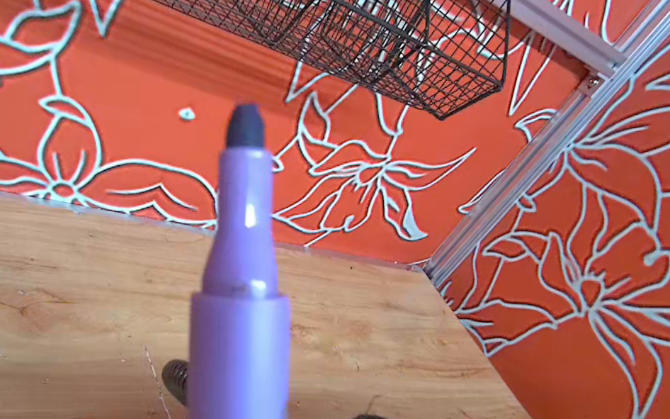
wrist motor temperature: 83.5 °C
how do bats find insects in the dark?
Most insect-eating bats use echolocation, making high-pitched calls and listening for the echoes.
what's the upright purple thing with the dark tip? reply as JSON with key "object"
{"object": "marker"}
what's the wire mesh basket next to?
It's next to the red-orange panel with the pale flower outlines.
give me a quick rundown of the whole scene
A purple marker with a dark tip stands upright in the foreground, close to the camera, in front of a light wood-grain surface. Behind it are red-orange panels with pale floral line art, meeting at a metal corner rail. A dark wire mesh basket is at the top.
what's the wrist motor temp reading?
83.5 °C
The purple pen at pixel (239, 417) — depth (cm)?
6.0 cm
